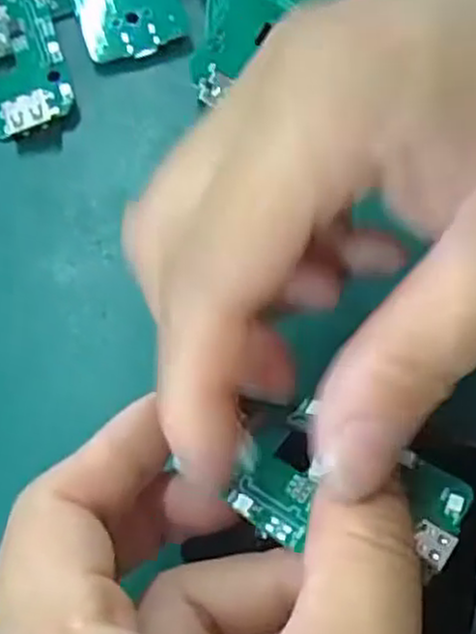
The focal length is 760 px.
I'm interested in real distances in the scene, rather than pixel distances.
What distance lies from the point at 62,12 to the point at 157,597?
188 millimetres

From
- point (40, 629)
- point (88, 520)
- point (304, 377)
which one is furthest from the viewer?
point (304, 377)

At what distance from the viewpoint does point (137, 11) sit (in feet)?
0.808

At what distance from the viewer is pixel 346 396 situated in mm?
131

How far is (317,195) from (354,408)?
3.7cm

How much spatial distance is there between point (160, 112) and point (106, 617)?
0.536ft

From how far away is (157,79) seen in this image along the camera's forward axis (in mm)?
243

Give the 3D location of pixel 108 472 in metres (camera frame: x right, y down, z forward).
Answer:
(-0.025, 0.030, 0.146)

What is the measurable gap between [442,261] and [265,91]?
0.040 metres

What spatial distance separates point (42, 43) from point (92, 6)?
0.020 meters

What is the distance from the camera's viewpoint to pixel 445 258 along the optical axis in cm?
12.8

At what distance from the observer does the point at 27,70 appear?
241mm

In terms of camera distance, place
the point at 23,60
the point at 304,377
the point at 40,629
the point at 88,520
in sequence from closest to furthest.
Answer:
1. the point at 40,629
2. the point at 88,520
3. the point at 304,377
4. the point at 23,60

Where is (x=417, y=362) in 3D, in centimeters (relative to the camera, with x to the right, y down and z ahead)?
(3.1, 0.8, 12.9)

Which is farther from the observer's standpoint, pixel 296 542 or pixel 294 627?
pixel 296 542

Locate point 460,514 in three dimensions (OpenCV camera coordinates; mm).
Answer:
(45, 40, 148)

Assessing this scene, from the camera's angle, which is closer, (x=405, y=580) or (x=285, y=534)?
(x=405, y=580)

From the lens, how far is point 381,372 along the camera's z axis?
0.130 meters

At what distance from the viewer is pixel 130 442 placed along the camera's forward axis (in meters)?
0.152

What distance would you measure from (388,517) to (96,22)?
0.185m

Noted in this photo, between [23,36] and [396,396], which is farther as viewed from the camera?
[23,36]

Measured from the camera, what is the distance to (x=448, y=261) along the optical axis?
127 mm

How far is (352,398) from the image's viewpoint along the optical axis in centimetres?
13.1
